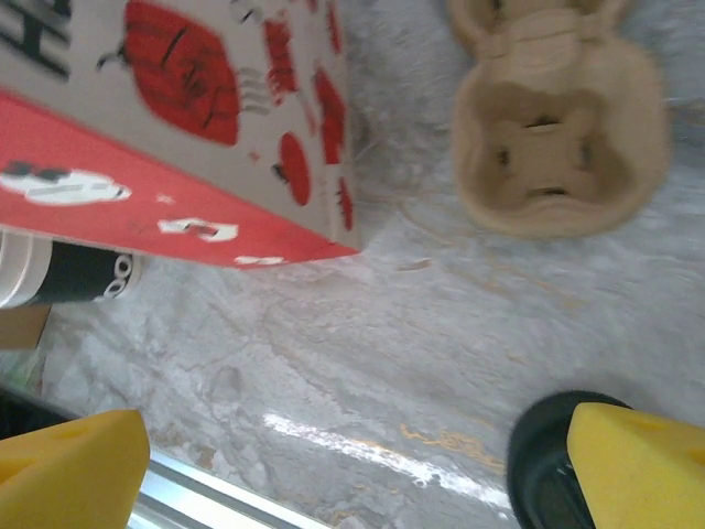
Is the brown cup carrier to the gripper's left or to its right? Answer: right
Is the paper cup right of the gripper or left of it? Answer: left
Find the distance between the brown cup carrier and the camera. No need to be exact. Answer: 10 inches
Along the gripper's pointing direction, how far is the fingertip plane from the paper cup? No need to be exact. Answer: 8 inches
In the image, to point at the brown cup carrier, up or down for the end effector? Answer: up
